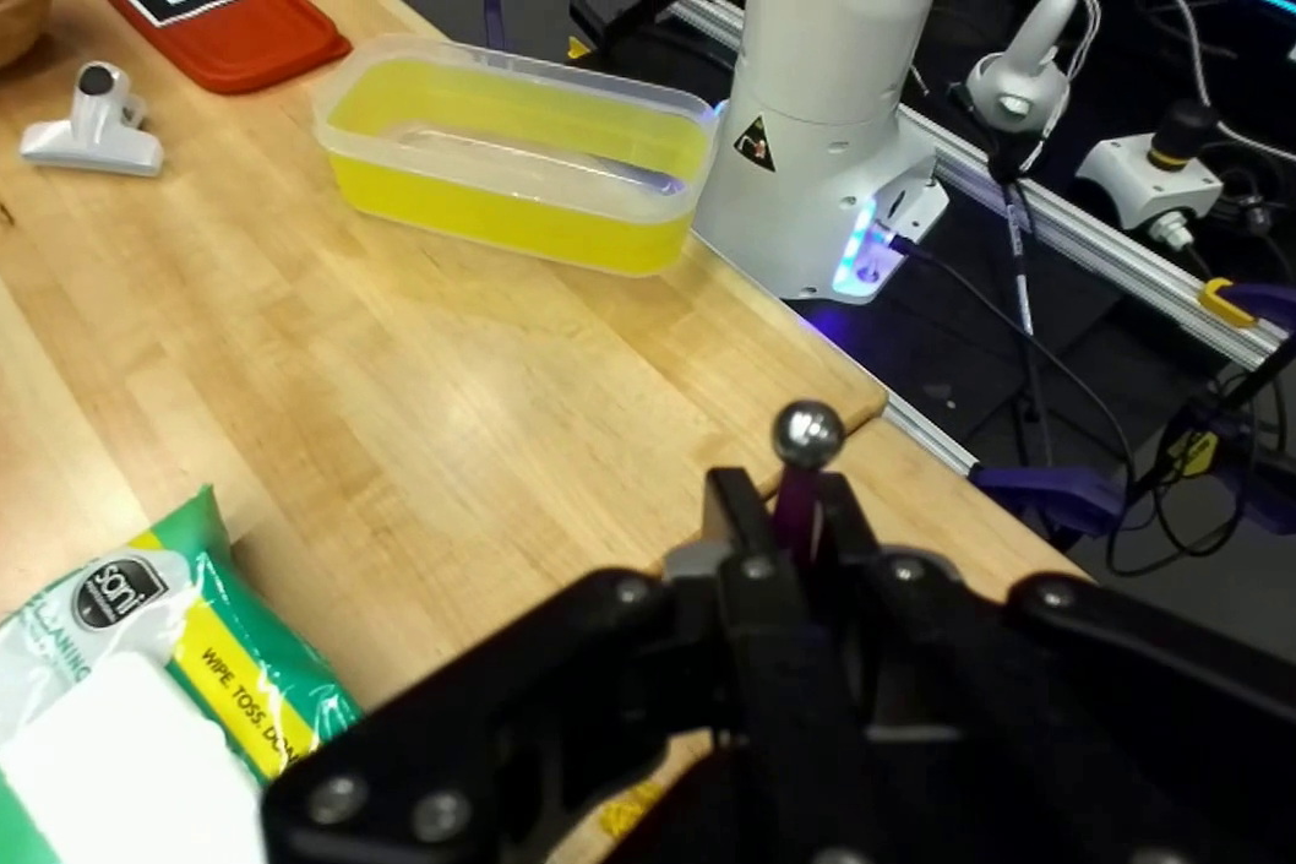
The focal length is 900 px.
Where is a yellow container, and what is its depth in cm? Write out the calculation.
Position in the image: (506, 227)
Opposite edges: (314, 111), (699, 193)
Size in pixels = √((699 - 314)² + (193 - 111)²) = 394 px
Actual size ≈ 23.2 cm
Distance = focal length · actual size / size in pixels = 900 · 23.2 / 394 = 53.0 cm
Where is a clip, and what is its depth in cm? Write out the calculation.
Position in the image: (93, 136)
Opposite edges: (89, 169), (102, 61)
Size in pixels = √((102 - 89)² + (169 - 61)²) = 109 px
Actual size ≈ 7.1 cm
Distance = focal length · actual size / size in pixels = 900 · 7.1 / 109 = 58.6 cm
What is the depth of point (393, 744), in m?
0.091
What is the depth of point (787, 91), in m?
0.553
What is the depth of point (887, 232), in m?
0.647
